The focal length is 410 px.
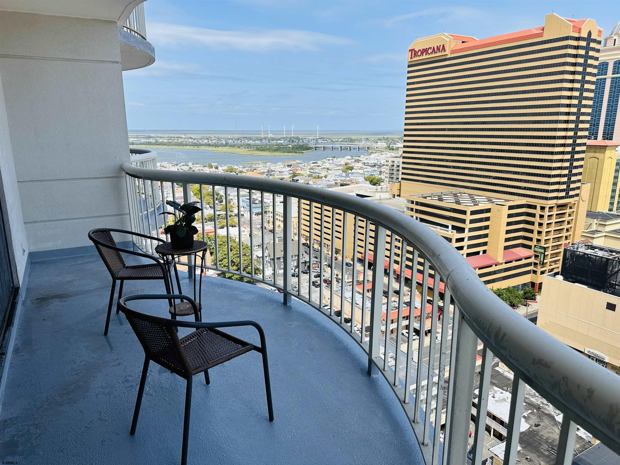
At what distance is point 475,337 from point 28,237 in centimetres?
517

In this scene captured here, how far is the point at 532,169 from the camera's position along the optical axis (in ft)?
125

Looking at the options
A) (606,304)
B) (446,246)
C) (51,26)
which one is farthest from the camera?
(606,304)

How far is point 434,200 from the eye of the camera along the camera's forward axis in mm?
23656

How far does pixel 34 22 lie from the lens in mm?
4332

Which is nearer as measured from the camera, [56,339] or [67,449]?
[67,449]

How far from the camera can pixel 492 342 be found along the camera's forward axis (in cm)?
75

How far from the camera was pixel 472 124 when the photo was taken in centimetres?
4644

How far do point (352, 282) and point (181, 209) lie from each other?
1.31 m

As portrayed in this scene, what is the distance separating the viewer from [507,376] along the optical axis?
79 cm

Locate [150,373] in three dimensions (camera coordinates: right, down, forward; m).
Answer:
(-0.91, 0.81, 2.36)

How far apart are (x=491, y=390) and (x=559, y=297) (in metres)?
18.0

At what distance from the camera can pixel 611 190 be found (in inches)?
1118

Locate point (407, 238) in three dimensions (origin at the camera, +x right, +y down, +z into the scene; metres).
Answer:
(0.38, 0.02, 1.62)

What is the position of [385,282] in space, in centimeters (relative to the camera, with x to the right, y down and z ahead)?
(127, 84, 694)

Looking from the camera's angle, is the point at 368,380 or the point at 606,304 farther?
the point at 606,304

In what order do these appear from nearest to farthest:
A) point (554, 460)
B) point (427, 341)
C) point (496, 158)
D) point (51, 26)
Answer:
1. point (554, 460)
2. point (427, 341)
3. point (51, 26)
4. point (496, 158)

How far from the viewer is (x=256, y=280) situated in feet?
11.6

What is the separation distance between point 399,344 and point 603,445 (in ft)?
4.20

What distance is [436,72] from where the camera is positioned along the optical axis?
150 feet

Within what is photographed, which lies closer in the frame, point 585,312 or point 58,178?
point 58,178

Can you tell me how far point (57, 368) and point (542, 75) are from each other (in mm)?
48684

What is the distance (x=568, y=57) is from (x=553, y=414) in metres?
44.0
